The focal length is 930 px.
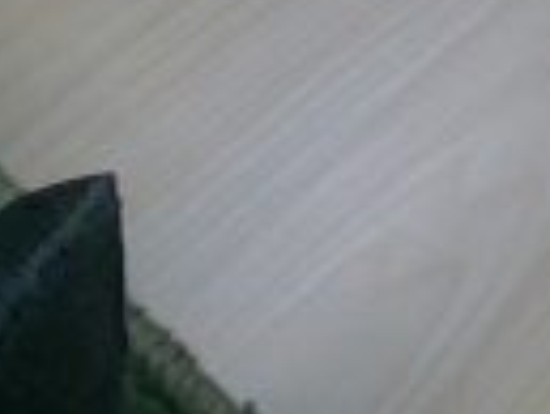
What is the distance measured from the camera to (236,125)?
29.9 cm

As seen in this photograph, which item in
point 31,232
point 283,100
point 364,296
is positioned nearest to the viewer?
point 31,232

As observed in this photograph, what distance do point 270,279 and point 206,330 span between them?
0.93 inches

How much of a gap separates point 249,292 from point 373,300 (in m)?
0.036

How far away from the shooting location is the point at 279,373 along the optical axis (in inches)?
10.20

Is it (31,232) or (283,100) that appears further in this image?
(283,100)

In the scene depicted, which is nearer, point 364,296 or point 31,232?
point 31,232

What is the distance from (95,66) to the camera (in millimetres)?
313

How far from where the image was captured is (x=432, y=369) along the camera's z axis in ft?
0.846

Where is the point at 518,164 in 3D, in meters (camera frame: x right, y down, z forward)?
(0.077, -0.014, 0.289)

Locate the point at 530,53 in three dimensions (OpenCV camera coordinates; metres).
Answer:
(0.088, -0.053, 0.310)

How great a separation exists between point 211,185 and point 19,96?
72 mm

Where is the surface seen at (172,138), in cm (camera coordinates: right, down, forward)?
(-3.2, -2.2, 29.8)

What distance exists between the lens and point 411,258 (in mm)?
274

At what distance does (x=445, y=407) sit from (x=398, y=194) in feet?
0.223

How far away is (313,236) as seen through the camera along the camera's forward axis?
0.915 feet

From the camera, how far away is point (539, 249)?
27.4 cm

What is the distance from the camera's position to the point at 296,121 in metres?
0.299

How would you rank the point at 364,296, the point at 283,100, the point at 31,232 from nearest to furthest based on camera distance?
1. the point at 31,232
2. the point at 364,296
3. the point at 283,100

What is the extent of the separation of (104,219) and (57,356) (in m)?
0.017

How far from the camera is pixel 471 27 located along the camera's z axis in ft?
1.037

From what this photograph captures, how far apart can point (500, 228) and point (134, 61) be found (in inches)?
5.22
